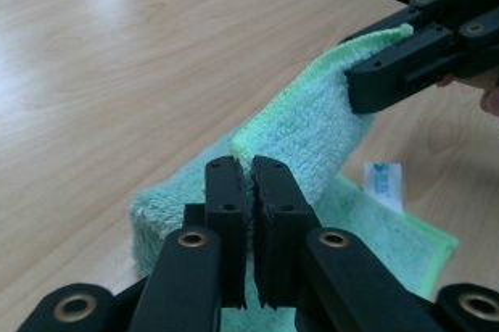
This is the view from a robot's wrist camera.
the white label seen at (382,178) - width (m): 0.02
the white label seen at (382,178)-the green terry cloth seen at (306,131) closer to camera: green terry cloth
